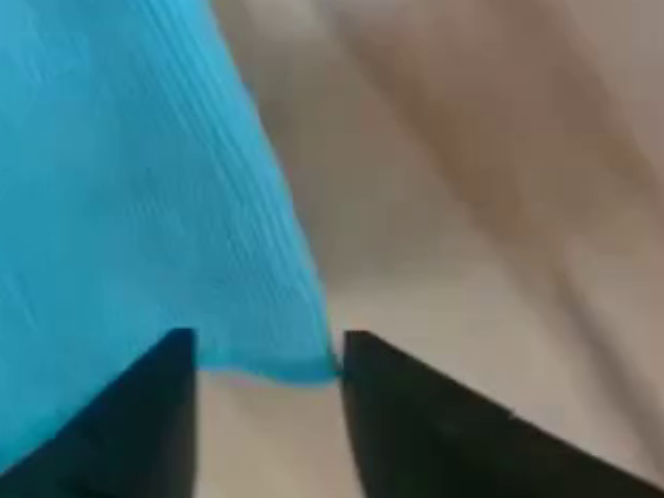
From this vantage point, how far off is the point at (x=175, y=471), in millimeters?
Its depth is about 67 mm.

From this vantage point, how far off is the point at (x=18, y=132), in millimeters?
Its depth is about 117 mm.

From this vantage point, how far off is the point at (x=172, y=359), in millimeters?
Its depth is about 88 mm.

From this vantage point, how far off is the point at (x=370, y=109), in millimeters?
Its depth is about 98 mm.

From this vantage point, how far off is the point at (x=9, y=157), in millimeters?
Its depth is about 119 mm.

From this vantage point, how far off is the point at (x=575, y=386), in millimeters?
Its depth is about 112 mm.

